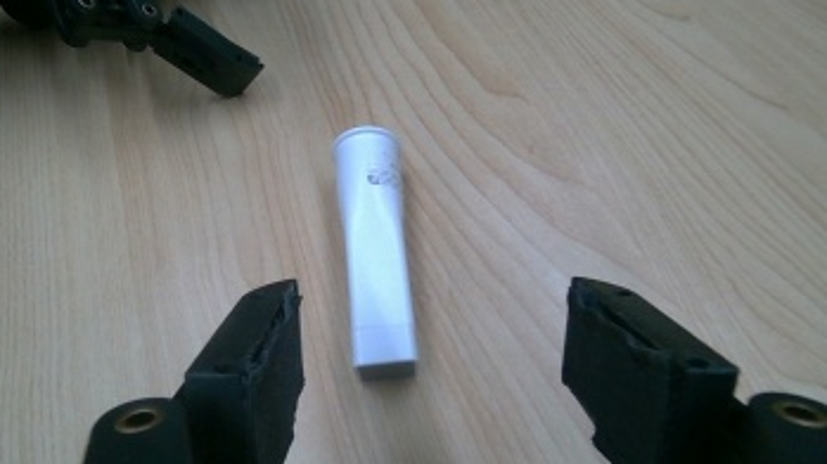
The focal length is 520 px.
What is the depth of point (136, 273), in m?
0.193
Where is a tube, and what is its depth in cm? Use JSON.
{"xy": [373, 247], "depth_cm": 16.8}
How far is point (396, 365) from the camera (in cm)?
15.4
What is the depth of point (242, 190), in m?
0.209
